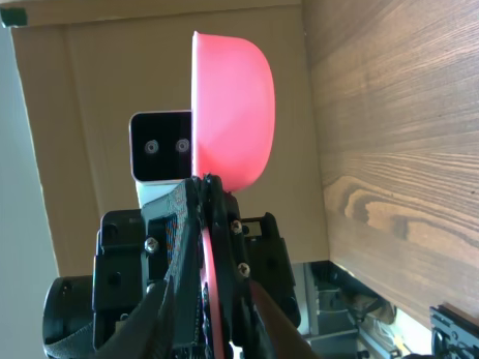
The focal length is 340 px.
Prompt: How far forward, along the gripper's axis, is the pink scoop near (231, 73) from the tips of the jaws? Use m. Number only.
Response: 0.061

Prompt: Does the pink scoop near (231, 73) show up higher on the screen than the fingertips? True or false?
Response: True.

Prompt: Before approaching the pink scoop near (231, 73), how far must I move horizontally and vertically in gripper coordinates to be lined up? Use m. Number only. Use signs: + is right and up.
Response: 0.008, 0.052

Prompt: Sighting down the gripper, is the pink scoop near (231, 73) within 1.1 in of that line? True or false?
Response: False.

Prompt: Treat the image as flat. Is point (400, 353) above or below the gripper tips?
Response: Below.

